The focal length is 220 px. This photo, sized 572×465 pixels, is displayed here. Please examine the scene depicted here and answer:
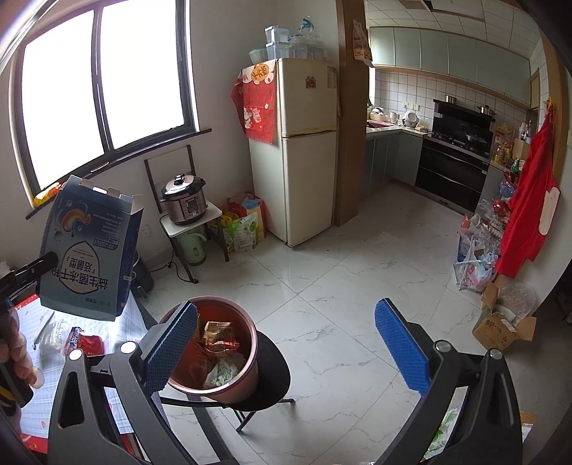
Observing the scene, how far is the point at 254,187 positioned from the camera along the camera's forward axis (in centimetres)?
181.5

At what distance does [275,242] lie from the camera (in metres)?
1.839

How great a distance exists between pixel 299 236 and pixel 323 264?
29.8 centimetres

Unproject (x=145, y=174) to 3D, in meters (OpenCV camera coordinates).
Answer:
(-0.985, -0.451, 1.291)

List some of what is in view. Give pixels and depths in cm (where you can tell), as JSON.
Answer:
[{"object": "table", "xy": [39, 393]}, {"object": "cream fridge", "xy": [307, 150], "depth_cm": 137.5}, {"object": "white marbled tile floor", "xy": [340, 286], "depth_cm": 143.1}, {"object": "window", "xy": [107, 82]}, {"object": "pressure cooker", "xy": [184, 202], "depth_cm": 122.0}, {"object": "small black stool", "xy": [272, 372], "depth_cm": 59.7}]

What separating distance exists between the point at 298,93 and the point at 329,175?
27.34 inches

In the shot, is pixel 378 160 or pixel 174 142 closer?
pixel 174 142

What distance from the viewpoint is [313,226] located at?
1785 mm

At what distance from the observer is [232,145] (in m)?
1.642

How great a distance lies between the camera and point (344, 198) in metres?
1.834

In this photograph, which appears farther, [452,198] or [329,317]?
[452,198]

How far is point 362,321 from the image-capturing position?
3.933 ft

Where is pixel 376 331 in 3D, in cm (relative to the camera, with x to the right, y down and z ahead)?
(54.1, 54.5, 113.1)

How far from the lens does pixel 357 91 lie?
1338 millimetres

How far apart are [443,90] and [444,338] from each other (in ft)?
9.765

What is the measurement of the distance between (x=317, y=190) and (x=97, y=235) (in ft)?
5.084

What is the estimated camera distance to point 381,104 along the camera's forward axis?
9.050 ft

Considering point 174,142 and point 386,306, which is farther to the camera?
point 174,142
